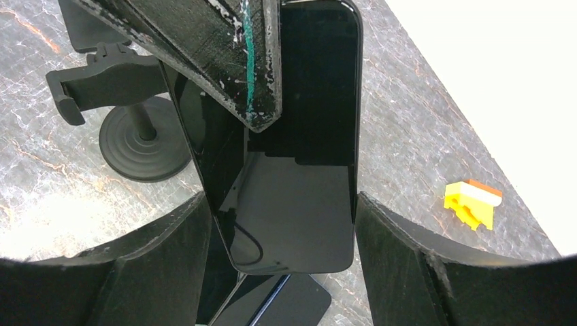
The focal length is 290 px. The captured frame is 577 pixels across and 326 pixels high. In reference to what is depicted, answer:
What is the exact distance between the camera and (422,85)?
0.525m

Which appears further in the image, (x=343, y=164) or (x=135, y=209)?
(x=135, y=209)

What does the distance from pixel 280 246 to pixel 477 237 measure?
0.453m

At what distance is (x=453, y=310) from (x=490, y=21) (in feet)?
1.801

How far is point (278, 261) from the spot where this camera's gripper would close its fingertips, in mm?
35

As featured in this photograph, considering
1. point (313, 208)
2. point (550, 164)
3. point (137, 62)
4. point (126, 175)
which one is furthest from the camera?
point (550, 164)

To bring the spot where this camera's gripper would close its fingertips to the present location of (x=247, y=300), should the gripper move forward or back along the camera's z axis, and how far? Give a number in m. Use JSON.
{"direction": "forward", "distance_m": 0.195}

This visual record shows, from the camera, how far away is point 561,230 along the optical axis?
1.668 ft

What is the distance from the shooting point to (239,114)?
0.103 meters

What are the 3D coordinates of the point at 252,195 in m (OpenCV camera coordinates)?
(-0.015, 0.014, 0.130)

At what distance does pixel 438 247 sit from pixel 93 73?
191 mm

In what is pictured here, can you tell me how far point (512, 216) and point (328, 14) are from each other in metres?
0.573

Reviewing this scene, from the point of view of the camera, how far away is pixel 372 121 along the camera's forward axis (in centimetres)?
47.4

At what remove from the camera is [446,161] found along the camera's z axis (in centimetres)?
49.3

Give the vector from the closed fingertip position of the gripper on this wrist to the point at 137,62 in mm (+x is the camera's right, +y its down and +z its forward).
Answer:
(-89, -78, 27)

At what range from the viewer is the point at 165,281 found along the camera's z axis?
8.8 cm

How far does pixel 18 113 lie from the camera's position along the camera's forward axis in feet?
1.123

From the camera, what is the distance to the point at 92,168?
13.71 inches

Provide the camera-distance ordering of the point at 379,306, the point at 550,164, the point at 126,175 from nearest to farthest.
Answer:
the point at 379,306 → the point at 126,175 → the point at 550,164

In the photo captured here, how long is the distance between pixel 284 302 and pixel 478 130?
1.500 ft

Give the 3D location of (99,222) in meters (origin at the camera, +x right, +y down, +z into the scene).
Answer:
(-0.216, 0.067, 0.335)

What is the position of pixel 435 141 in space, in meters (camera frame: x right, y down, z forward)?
(0.253, -0.038, 0.499)

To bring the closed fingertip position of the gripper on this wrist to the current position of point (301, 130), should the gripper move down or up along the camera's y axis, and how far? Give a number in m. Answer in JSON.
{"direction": "up", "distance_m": 0.030}

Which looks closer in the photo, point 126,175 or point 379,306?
point 379,306

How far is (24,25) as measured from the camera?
37.0 cm

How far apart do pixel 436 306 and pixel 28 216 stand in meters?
0.405

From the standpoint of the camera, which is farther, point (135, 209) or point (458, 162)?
point (458, 162)
